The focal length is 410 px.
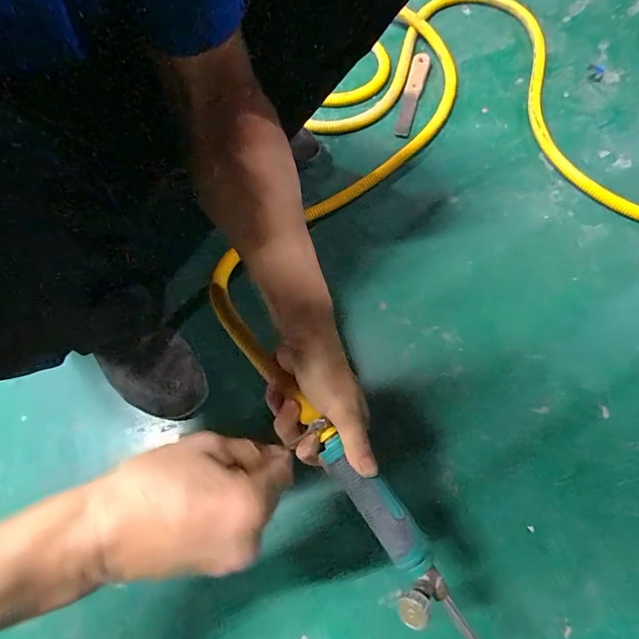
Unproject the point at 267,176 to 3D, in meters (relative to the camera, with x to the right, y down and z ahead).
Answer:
(-0.042, -0.117, 0.337)

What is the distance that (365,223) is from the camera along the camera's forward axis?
0.601 m

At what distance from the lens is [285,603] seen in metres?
0.446

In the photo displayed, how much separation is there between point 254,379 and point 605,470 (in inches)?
17.04

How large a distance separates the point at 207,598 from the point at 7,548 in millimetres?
326

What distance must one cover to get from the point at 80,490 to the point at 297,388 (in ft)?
0.543

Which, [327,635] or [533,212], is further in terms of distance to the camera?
[533,212]

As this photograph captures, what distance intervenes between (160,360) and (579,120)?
0.749m

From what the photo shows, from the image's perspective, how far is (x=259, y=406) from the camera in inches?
21.02

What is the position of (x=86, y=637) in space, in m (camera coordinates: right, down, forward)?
(-0.244, 0.336, 0.454)

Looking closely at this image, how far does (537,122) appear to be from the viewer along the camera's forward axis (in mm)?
621

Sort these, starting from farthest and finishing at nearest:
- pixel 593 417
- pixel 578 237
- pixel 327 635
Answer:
pixel 578 237, pixel 593 417, pixel 327 635

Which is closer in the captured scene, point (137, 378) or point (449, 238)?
point (137, 378)

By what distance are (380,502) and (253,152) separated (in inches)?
11.66

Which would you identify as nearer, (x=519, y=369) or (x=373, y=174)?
(x=519, y=369)

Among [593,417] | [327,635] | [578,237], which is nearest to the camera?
[327,635]

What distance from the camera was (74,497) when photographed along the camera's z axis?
216 mm

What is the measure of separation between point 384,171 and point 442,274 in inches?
7.52

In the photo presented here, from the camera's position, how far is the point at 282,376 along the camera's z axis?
353mm

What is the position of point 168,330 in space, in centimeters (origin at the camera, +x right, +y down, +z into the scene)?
(-18.4, 1.3, 51.7)

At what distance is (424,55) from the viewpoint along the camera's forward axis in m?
0.689

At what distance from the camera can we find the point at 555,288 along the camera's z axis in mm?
562

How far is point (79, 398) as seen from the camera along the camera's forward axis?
1.789 ft
